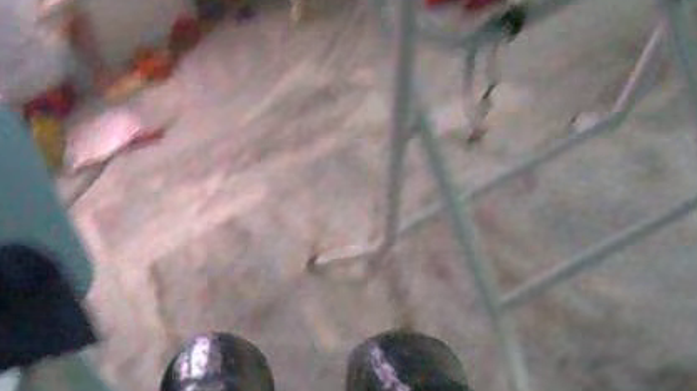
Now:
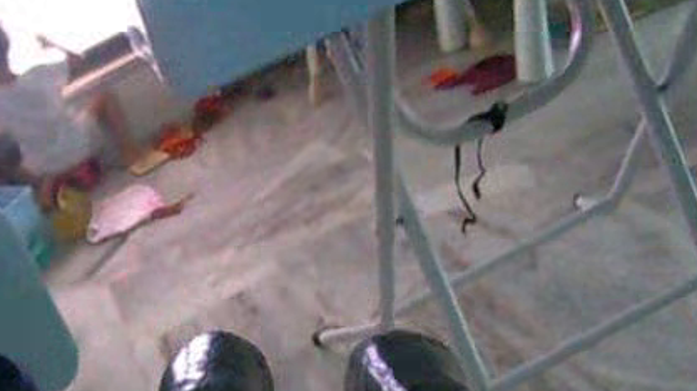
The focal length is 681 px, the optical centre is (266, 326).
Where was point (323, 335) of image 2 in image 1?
[319, 260]
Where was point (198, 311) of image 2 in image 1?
[186, 239]
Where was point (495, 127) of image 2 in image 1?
[511, 34]
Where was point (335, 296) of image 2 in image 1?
[330, 221]
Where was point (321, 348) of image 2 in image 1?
[317, 275]
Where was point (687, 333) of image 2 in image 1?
[687, 250]
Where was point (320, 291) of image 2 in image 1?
[314, 217]
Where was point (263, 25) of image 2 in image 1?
out of view
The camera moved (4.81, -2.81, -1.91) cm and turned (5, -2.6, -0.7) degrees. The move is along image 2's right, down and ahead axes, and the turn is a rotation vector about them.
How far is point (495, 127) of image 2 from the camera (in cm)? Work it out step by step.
Match in image 1: (511, 34)
Lens distortion: small
Corrected for the turn = (511, 34) rotated by (-5, 2.6, 0.7) degrees = (541, 101)
Disparity in x = 541 - 495 = 46 px
Pixels from centre = 541 - 266 = 275 px
Depth = (focal length * move right - pixels from centre * move ahead) / disparity = (681 * 4.81 - 275 * (-1.91)) / 46 = (3275.61 - (-525.25)) / 46 = 3800.86 / 46 = 82.6 cm
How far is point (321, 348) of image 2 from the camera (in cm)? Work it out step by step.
Match in image 1: (317, 275)
Lens distortion: small
Corrected for the turn = (317, 275) rotated by (-5, 2.6, 0.7) degrees = (348, 335)
Disparity in x = 348 - 321 = 27 px
Pixels from centre = 348 - 266 = 82 px
Depth = (focal length * move right - pixels from centre * move ahead) / disparity = (681 * 4.81 - 82 * (-1.91)) / 27 = (3275.61 - (-156.62)) / 27 = 3432.23 / 27 = 127.1 cm
